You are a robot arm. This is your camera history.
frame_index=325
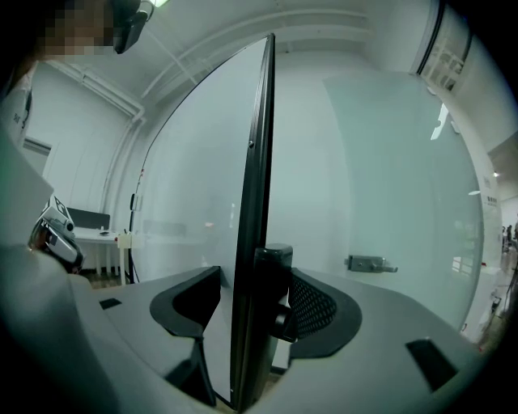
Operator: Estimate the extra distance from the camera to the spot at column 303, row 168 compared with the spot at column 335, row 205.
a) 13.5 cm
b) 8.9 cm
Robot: b) 8.9 cm
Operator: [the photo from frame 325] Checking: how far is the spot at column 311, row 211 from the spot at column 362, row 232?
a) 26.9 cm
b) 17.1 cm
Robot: a) 26.9 cm
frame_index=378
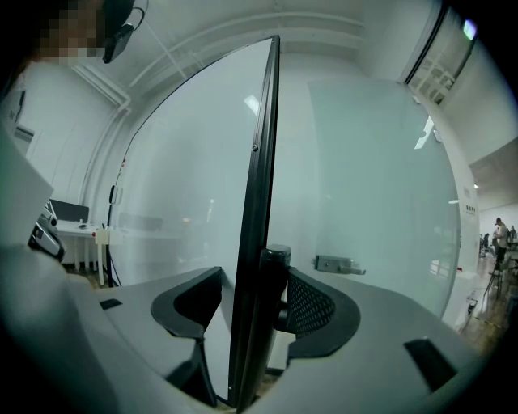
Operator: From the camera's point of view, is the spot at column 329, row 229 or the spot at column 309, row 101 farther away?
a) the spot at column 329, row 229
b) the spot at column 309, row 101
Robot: b) the spot at column 309, row 101
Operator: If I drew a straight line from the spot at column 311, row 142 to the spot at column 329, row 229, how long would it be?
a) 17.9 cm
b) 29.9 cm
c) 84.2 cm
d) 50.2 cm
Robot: d) 50.2 cm
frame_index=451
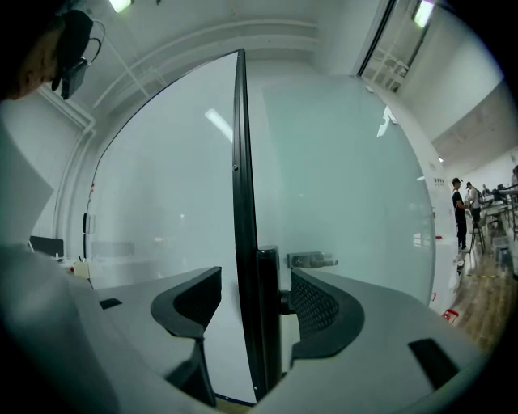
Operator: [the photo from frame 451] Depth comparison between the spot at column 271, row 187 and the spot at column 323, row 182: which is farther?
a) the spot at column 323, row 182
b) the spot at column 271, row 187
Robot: b) the spot at column 271, row 187
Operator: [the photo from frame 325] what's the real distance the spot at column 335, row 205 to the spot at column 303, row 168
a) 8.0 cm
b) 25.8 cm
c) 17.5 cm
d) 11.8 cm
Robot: b) 25.8 cm
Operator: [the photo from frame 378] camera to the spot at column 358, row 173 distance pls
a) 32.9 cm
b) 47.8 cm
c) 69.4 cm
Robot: b) 47.8 cm
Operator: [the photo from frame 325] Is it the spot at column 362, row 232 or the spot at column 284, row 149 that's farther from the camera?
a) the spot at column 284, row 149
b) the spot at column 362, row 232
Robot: a) the spot at column 284, row 149
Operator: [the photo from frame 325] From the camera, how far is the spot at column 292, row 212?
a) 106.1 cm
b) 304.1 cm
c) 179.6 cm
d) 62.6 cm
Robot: d) 62.6 cm
